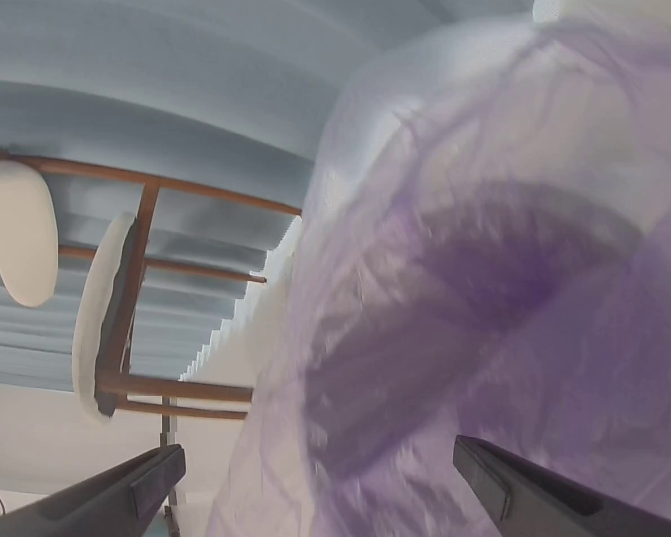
How far back from the lens is pixel 197,80 (cm)? Reply in plain English.
Answer: Roughly 36.4 cm.
Next, the distance between pixel 229,342 and pixel 73,185. Give it in cm. Reply in plain English.
Answer: About 78.1 cm apart.
Length of the straight line joining pixel 291,90 and pixel 230,104 (cm)? Reply in plain English.
Answer: Roughly 10.0 cm.
Compute the depth of pixel 73,185 in camera coordinates. Give it in cm. Reply in plain English.
Answer: 48.1 cm.
From the camera, how far is pixel 291,90 (cm)? Reply in plain English.
Answer: Roughly 43.5 cm from the viewpoint.
Which is farther from the spot the photo was taken from, pixel 230,104 or pixel 229,342? Reply in plain English.
Answer: Pixel 229,342 is the farther one.
Now find how far pixel 260,313 is from pixel 197,80. Give it in cm. Reply in plain English.
Answer: About 66.7 cm, straight-line.
For this image, determine the depth of pixel 260,313. Give it in cm. Reply in plain English.
Answer: About 88.4 cm.
